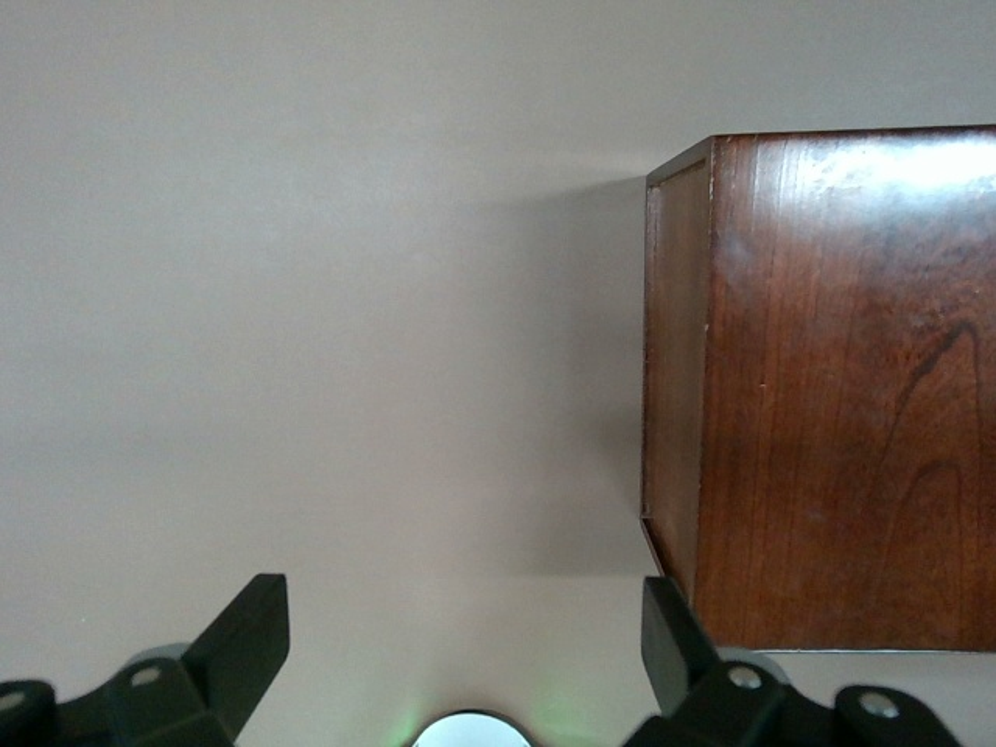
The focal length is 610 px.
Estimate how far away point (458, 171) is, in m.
0.56
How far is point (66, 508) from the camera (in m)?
0.66
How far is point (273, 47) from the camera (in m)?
0.55
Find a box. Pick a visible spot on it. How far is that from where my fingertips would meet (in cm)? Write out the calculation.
Where the fingertips would meet: pixel (465, 608), depth: about 16.4 cm
Box: pixel (841, 391), depth: about 37.8 cm
Ahead = object depth - fingertip depth = 37.8 - 16.4 = 21.4 cm
Right of the fingertips: about 22.3 cm
Down from the fingertips: about -5.5 cm
Straight-line distance = sqrt(ahead^2 + right^2 + down^2) = sqrt(21.4^2 + 22.3^2 + (-5.5)^2) = 31.4 cm
